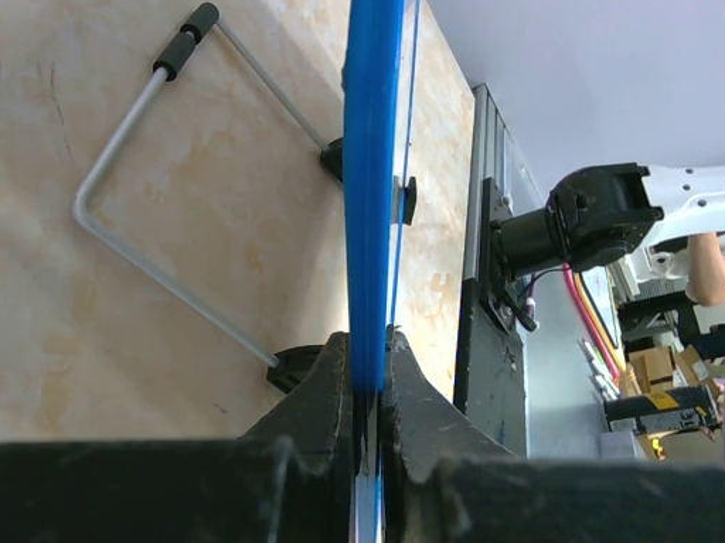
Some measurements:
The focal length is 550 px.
Operator: Seen from the camera, which is farther off, pixel (327, 325) or pixel (248, 349)? Answer in JSON.
Robot: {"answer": "pixel (327, 325)"}
Operator: depth from camera for pixel (642, 126)
Use millimetres. Answer in JSON.
Robot: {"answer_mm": 789}
Operator: How far is pixel (3, 215) from pixel (642, 126) in millimetres? Answer in JSON.
Robot: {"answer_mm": 827}
Operator: Camera distance of pixel (3, 215) in millimetres? Answer in JSON.
Robot: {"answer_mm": 169}
Operator: Tell me how far into the scene pixel (312, 183) sits, measured from the camera. Use millimetres. Answer in JSON.
Robot: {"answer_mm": 325}
